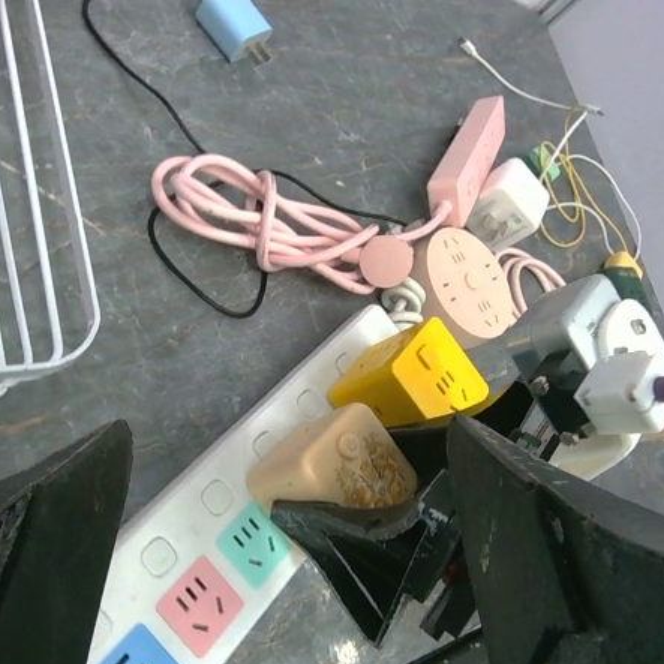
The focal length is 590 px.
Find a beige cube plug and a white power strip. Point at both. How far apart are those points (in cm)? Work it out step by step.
Beige cube plug: pixel (340, 457), depth ≈ 29.6 cm
White power strip: pixel (201, 565), depth ≈ 29.3 cm
Gap across the image ≈ 8.8 cm
Depth gap = 29.6 - 29.3 = 0.3 cm
Distance = √(gap across the image² + depth gap²) = √(8.8² + 0.3²) = 8.8 cm
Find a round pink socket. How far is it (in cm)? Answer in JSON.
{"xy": [384, 258], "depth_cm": 42.7}
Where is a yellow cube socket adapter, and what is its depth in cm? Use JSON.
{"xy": [417, 375], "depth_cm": 32.8}
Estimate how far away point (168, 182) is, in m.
0.373
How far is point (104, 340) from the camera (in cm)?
32.7
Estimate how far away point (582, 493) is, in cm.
9.5
